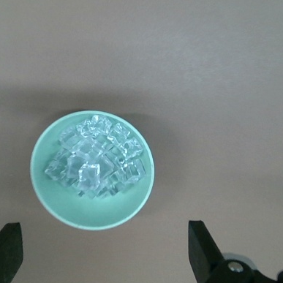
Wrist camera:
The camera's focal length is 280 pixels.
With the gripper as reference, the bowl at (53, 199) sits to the left.
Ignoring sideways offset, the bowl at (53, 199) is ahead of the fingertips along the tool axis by 6.2 in.
